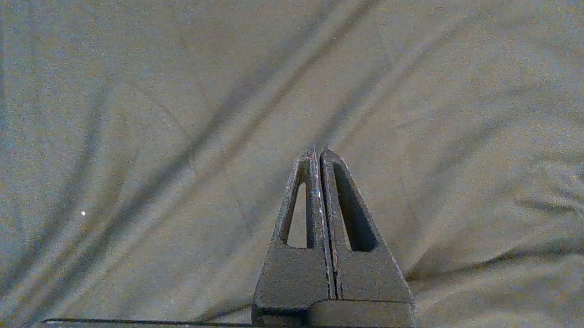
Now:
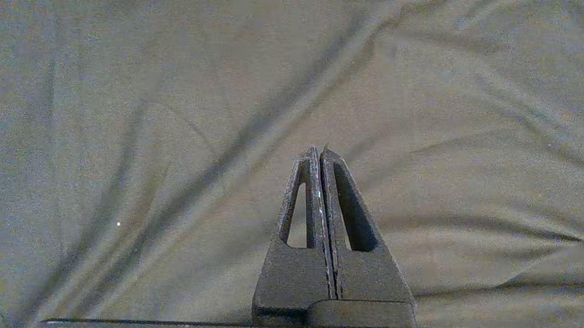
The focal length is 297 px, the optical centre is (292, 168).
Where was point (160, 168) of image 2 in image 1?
[128, 153]
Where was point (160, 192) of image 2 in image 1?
[129, 179]
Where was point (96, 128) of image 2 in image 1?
[55, 110]
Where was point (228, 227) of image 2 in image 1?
[204, 215]
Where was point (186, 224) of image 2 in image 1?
[158, 213]
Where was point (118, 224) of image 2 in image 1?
[83, 213]
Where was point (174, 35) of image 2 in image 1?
[138, 8]
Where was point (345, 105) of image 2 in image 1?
[328, 83]
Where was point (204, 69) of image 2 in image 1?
[173, 46]
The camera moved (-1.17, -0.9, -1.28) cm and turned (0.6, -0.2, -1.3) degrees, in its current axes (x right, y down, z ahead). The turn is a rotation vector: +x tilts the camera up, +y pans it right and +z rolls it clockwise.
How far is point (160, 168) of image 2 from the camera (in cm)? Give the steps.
Match in image 1: (128, 153)
Lens distortion: small
Without the rotation = (128, 153) rotated by (-0.6, 0.2, 1.3) degrees = (130, 152)
Parallax in x = 130 - 160 = -30 px
Pixels from centre = 130 - 292 = -162 px
Depth = (focal length * move right - pixels from centre * move ahead) / parallax = (297 * (-1.17) - (-162) * (-1.28)) / (-30) = (-347.49 - 207.36) / (-30) = -554.85 / (-30) = 18.5 cm
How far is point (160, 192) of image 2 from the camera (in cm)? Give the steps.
Match in image 1: (129, 179)
Lens distortion: small
Without the rotation = (129, 179) rotated by (-0.6, 0.2, 1.3) degrees = (130, 178)
Parallax in x = 130 - 160 = -30 px
Pixels from centre = 130 - 292 = -162 px
Depth = (focal length * move right - pixels from centre * move ahead) / parallax = (297 * (-1.17) - (-162) * (-1.28)) / (-30) = (-347.49 - 207.36) / (-30) = -554.85 / (-30) = 18.5 cm
